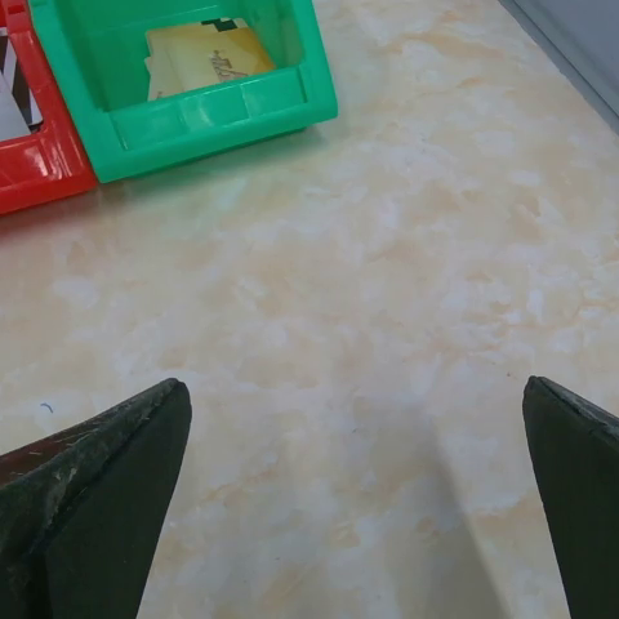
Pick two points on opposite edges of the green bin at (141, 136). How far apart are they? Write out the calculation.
Actual size ~ 11.8 cm
Edge pixels: (63, 93), (316, 25)
Size in pixels = sqrt((316 - 63)**2 + (93 - 25)**2) = 262 px
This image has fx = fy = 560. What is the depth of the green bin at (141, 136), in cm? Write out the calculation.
Distance = focal length * actual size / size in pixels = 560 * 11.8 / 262 = 25.2 cm
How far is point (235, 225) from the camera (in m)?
0.276
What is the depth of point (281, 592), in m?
0.186
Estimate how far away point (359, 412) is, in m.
0.222
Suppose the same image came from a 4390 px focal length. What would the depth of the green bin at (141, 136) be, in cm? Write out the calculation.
Distance = focal length * actual size / size in pixels = 4390 * 11.8 / 262 = 197.7 cm
